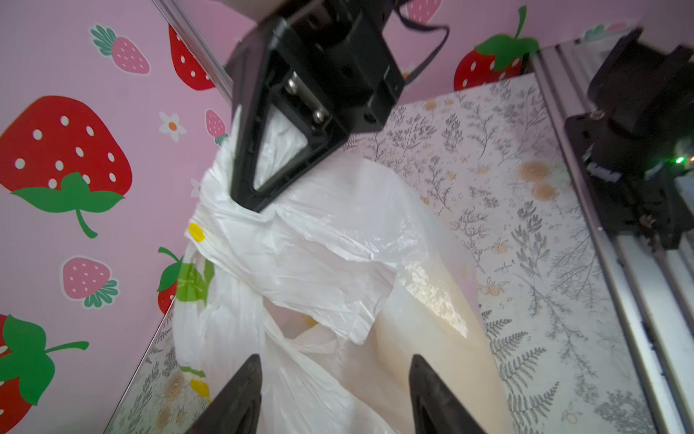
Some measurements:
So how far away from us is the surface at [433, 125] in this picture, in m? 0.500
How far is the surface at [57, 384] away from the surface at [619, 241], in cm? 82.8
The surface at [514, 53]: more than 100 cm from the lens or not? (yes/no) No.
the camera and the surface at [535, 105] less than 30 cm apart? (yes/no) No.
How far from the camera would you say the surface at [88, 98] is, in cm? 44.6
